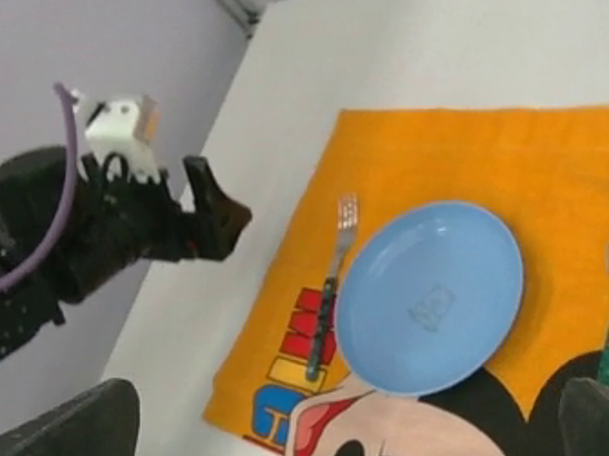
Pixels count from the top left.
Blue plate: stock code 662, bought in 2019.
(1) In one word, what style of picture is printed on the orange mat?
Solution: Cartoon
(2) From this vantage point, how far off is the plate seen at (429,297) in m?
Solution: 0.684 m
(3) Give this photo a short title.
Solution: Robot arm beside a table setting
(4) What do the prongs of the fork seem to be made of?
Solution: Shiny metal
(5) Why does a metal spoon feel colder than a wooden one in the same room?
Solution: Metal conducts heat away from your hand faster than wood does.
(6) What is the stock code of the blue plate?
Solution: The blue plate's stock code is 662.
